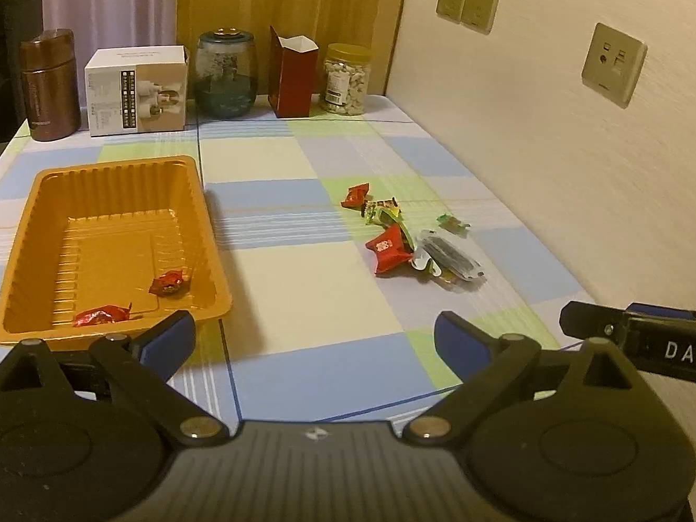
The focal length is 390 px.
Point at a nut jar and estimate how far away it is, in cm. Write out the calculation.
Location: (346, 80)
Edges: (325, 79), (368, 79)
Size in the image = 368 - 325 = 43 px
Real size ≈ 9.0 cm
Depth = focal length * real size / size in the image = 390 * 9.0 / 43 = 81.6 cm
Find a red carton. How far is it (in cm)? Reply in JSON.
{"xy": [293, 78], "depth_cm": 71.6}
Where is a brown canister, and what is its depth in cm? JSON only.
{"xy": [50, 85], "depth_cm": 55.6}
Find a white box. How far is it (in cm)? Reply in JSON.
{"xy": [136, 90], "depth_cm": 61.0}
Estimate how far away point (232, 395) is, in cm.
30.5
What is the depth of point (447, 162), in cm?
70.1
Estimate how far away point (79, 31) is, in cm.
128.1
